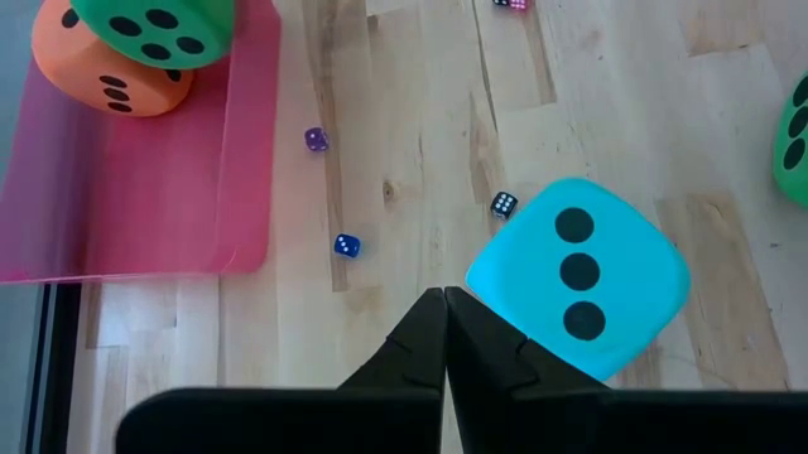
(1) If a box is put right beside the teal die @ (578, 275) on its left-hand side in the picture, is it horizontally closer to the orange die @ (130, 88) than the teal die @ (578, 275) is?
Solution: Yes.
(2) If this picture were rotated 90 degrees clockwise, which of the bright green die @ (172, 33) or the teal die @ (578, 275) would be further left?
Solution: The teal die.
(3) If two balls were rolled at equal speed straight from the camera, one to the bright green die @ (172, 33) and one to the teal die @ (578, 275), which object would be hit first, the bright green die @ (172, 33) or the teal die @ (578, 275)?
Solution: The teal die.
(4) From the wrist camera's view, on which side of the gripper, right or left, could another object sit while sharing the teal die @ (578, 275)'s side?
Solution: Right.
(5) Sideways bump of the bright green die @ (172, 33) with the gripper: trailing edge is left or right, camera view?
Solution: Right.
(6) If a fog effect that thickens with distance were added to this image, which of the orange die @ (130, 88) or the teal die @ (578, 275) would look more washed out?
Solution: The orange die.
